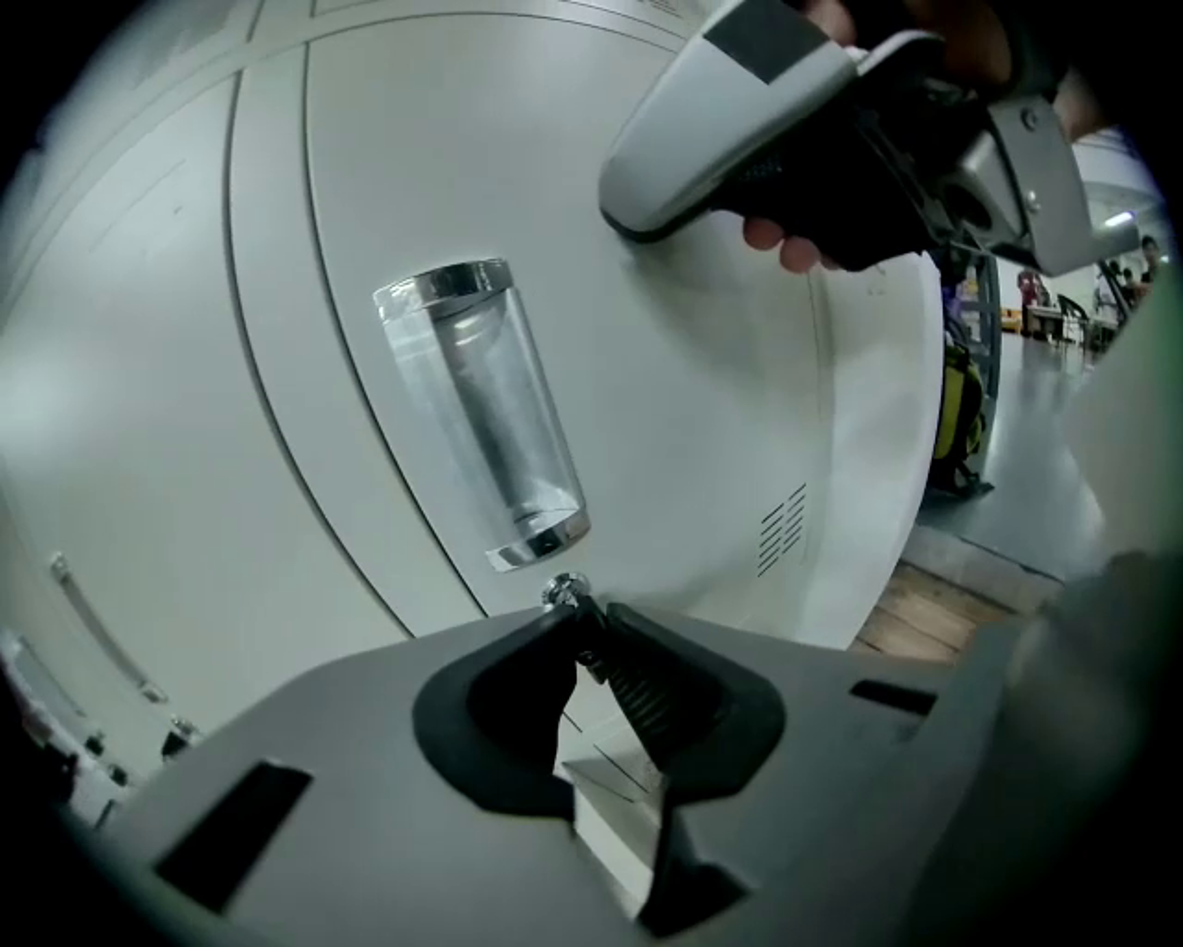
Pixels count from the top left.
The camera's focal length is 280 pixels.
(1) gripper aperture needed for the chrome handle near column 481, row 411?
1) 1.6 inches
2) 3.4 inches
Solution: 1)
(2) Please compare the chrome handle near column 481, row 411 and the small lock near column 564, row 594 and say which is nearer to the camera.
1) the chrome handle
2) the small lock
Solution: 1)
